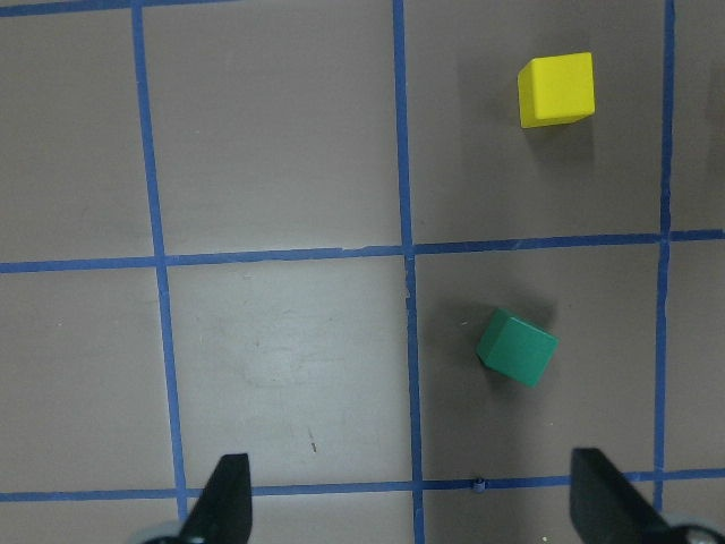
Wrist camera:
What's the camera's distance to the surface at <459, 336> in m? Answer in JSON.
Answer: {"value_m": 0.510}
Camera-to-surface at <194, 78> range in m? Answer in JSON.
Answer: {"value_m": 0.486}
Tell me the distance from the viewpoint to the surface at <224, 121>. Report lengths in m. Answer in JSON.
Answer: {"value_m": 0.490}
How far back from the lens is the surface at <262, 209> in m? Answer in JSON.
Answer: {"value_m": 0.499}
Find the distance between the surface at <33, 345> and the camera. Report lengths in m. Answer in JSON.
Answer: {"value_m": 0.522}
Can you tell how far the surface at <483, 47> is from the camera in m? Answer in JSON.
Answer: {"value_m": 0.476}
